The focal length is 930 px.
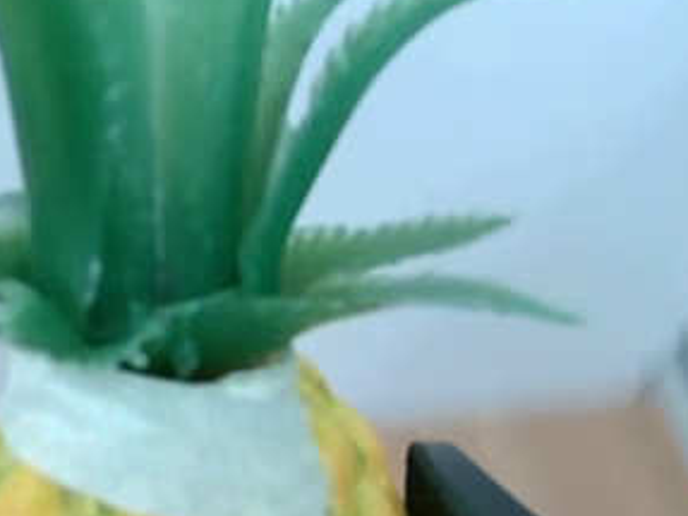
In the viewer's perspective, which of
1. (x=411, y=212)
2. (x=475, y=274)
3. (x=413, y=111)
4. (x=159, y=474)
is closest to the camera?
(x=159, y=474)

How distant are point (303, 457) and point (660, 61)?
296 millimetres

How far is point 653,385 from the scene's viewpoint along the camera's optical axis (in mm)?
551

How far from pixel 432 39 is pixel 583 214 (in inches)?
5.18

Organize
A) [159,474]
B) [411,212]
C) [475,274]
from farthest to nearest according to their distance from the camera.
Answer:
[475,274]
[411,212]
[159,474]

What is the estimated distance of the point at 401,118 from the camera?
1.086 ft

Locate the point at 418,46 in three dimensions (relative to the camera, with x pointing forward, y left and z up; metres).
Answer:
(0.311, -0.025, 0.071)

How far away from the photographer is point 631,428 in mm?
587

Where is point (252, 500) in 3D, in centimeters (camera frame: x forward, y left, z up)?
(8.9, 0.9, -2.3)

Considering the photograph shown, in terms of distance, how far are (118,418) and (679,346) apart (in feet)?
1.585

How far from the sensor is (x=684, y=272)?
1.525 ft

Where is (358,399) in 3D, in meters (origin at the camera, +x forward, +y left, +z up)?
(0.474, -0.007, -0.071)

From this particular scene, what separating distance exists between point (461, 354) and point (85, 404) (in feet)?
1.272

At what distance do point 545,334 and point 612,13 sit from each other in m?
0.195

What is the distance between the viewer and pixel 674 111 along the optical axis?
37.1 centimetres

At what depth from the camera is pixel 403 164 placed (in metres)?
0.350

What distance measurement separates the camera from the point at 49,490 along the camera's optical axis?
0.087 metres

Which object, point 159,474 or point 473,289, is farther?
point 473,289

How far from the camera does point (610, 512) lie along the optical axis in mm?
545

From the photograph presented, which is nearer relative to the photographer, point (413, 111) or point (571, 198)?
point (413, 111)

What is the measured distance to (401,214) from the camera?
37.7 centimetres
